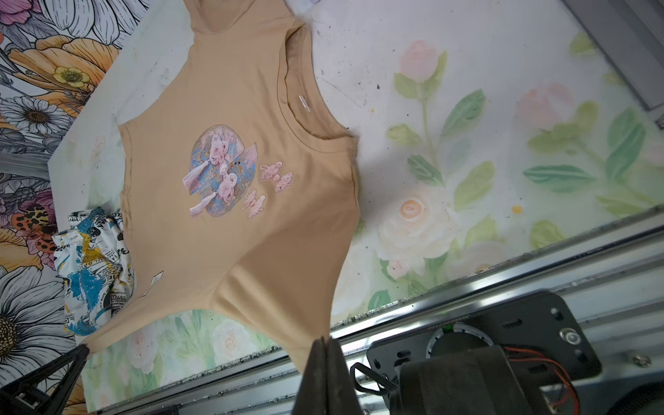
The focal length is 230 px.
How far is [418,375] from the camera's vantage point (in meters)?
0.148

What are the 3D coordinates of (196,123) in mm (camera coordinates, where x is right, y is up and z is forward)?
(-235, 162, 421)

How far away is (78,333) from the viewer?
0.497 metres

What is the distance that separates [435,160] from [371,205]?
0.277ft

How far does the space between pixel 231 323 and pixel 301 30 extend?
0.429 metres

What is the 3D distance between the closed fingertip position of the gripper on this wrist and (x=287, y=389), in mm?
305

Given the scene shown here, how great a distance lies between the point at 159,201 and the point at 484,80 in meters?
0.550

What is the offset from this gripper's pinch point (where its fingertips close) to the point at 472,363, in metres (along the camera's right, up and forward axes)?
(0.087, -0.029, 0.041)

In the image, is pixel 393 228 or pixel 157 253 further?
pixel 157 253

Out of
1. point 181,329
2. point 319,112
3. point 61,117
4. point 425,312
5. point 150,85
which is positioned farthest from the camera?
point 61,117

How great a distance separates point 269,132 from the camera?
352mm

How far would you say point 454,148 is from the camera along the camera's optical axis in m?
0.251

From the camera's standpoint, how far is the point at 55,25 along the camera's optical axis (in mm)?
489

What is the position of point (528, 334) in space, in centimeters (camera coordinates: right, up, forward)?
(18.9, -10.0, 21.6)

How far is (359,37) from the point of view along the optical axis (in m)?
0.297

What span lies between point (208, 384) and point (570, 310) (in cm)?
50.2

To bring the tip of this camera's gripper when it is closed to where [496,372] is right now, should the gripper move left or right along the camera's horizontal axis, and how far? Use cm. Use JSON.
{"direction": "right", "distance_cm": 9.5}

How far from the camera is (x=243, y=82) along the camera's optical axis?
0.374 meters

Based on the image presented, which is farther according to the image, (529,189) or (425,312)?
(529,189)

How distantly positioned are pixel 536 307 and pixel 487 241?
0.067 m

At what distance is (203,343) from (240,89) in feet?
1.334

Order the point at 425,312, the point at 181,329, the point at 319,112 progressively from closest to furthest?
the point at 425,312 → the point at 319,112 → the point at 181,329

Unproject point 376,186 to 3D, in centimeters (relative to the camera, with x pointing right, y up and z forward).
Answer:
(6.1, 3.6, 28.5)

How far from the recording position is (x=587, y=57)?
8.25 inches

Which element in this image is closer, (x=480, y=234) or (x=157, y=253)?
(x=480, y=234)

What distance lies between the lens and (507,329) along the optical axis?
22.3cm

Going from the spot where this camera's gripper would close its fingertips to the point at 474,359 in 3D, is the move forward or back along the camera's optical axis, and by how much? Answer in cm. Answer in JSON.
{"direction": "forward", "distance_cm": 4.2}
